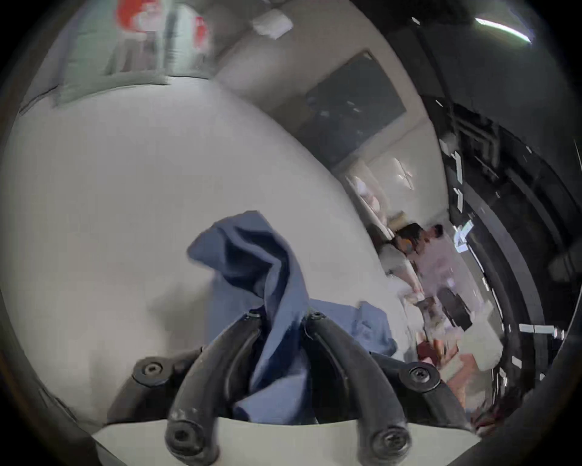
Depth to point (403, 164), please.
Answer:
307.3 centimetres.
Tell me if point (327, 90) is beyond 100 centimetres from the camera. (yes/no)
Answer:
Yes.
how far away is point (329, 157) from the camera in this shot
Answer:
295.2 centimetres.
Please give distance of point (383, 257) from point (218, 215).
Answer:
183.9 centimetres.
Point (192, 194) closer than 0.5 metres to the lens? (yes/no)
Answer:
Yes.
